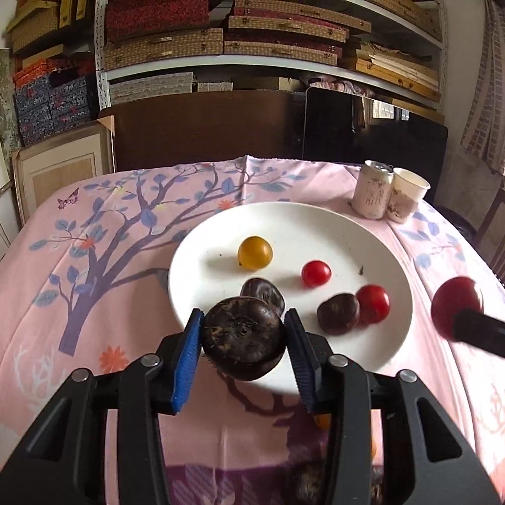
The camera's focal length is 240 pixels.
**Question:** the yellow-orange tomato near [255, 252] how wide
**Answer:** 0.038 metres

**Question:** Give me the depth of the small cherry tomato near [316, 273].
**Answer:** 0.235 metres

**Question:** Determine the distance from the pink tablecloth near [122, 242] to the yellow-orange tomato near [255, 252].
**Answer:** 0.189 metres

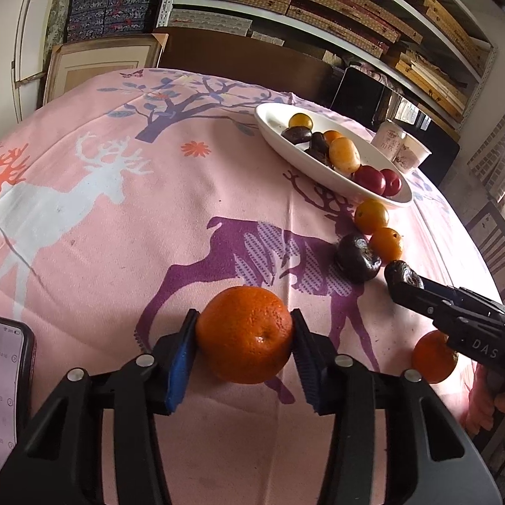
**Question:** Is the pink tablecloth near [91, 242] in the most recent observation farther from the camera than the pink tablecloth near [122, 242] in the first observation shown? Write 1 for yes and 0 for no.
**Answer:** 0

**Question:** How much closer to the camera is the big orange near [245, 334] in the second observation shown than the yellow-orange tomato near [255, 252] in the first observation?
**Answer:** 0.155 metres

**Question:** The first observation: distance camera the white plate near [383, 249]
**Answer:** 0.262 metres

